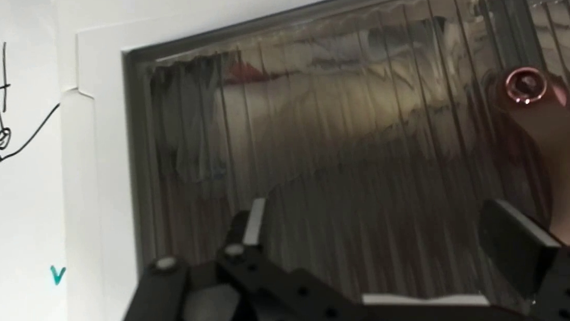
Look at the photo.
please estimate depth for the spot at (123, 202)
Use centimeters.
Maybe 19.9 centimeters.
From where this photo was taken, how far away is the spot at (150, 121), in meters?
Its depth is about 0.220 meters.
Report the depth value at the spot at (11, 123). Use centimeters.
56.3 centimeters.
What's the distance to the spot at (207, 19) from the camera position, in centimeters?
The camera is 21.4 centimeters from the spot at (207, 19).
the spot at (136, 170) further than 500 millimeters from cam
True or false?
false
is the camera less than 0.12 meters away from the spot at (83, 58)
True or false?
false
